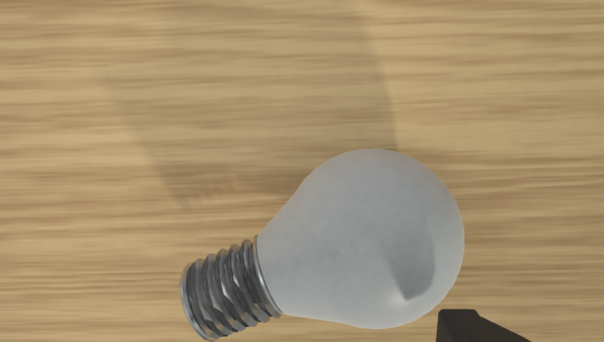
Query: how far away is the bulb near (x=337, y=251) from the camera in this shot
[mm] Use a full sentence.
Result: The distance from the camera to the bulb near (x=337, y=251) is 100 millimeters.
Query: Relative to the spot at pixel (x=323, y=219), how far back does the spot at pixel (x=541, y=291) sit? [mm] Use a full sentence.
Result: Compared with the spot at pixel (x=323, y=219), the spot at pixel (x=541, y=291) is farther from the lens by 50 millimeters.
Query: How far do you reckon the bulb near (x=337, y=251) is from the spot at pixel (x=271, y=160)? [mm] Use a full sentence.
Result: The bulb near (x=337, y=251) and the spot at pixel (x=271, y=160) are 54 millimeters apart.
